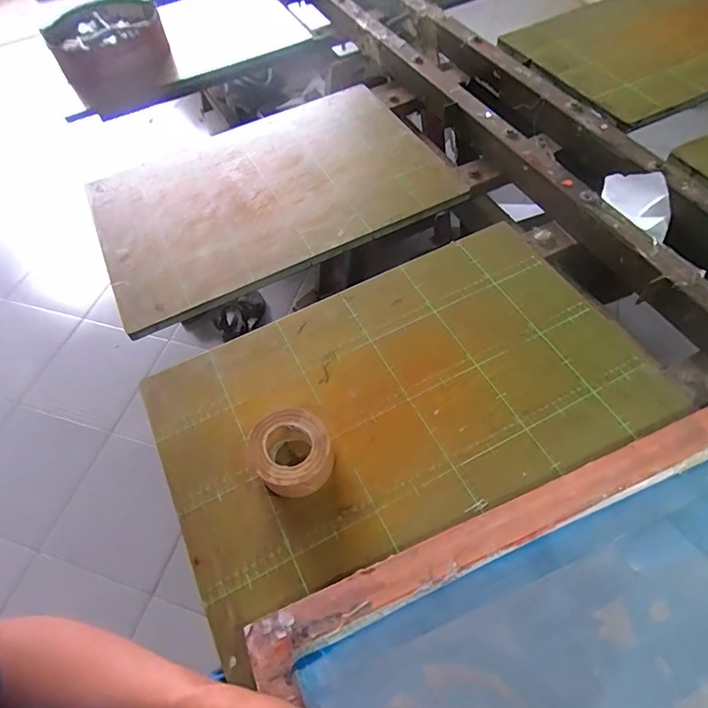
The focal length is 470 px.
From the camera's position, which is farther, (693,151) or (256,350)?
(693,151)

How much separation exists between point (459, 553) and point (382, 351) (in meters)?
0.272

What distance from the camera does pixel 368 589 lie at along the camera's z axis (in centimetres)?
45.1

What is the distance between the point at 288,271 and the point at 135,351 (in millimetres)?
1381

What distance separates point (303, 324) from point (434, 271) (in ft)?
0.690

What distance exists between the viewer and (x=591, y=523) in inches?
17.81

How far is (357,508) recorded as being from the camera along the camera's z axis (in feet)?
1.717

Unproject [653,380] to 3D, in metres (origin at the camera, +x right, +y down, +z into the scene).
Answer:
(0.371, 0.033, 0.579)

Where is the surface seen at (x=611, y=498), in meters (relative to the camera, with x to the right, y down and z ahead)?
(0.254, 0.143, 0.463)

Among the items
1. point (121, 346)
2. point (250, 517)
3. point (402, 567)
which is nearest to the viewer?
point (402, 567)

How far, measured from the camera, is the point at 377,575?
1.497ft

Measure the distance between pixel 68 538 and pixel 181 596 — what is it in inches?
16.88

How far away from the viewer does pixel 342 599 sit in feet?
1.470

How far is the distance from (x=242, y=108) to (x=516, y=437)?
1.992 meters

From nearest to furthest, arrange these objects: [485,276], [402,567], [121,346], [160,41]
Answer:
[402,567] → [485,276] → [160,41] → [121,346]

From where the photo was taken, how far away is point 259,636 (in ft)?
1.448

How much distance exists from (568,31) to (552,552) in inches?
44.96

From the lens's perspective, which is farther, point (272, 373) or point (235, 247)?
point (235, 247)

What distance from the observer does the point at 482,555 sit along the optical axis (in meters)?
0.453

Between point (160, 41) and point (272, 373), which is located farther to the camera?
point (160, 41)

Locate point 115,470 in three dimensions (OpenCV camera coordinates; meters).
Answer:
(-0.812, 0.398, 1.594)

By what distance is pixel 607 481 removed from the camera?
0.474 meters

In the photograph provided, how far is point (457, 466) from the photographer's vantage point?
0.540m
